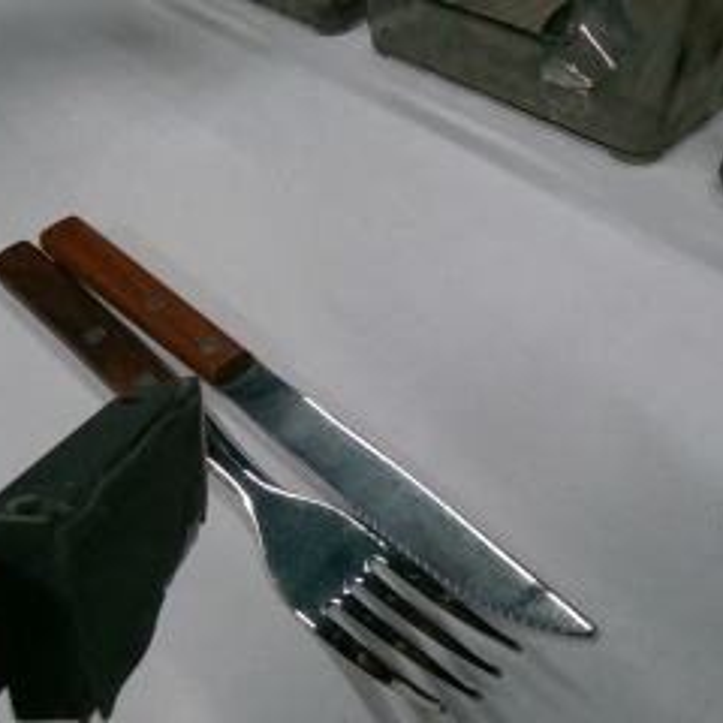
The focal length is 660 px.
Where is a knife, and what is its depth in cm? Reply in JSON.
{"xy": [405, 513], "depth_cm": 14.9}
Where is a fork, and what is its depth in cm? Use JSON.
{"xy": [335, 564], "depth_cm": 14.3}
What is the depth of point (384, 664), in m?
0.129
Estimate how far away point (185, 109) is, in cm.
28.3
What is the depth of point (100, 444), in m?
0.073
